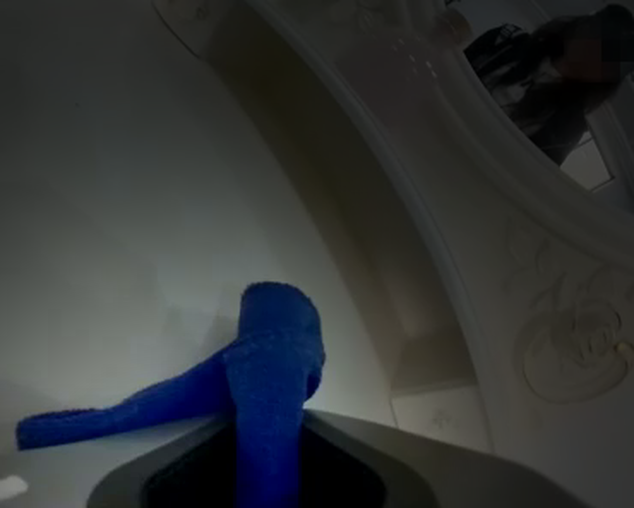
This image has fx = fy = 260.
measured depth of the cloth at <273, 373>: 3.4in
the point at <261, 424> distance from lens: 3.0in
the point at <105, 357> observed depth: 2.9in
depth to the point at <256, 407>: 3.1in
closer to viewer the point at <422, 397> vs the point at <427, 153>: the point at <422, 397>
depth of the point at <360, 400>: 7.1in
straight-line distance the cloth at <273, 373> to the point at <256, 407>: 0.5in
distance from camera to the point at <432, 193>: 9.8in
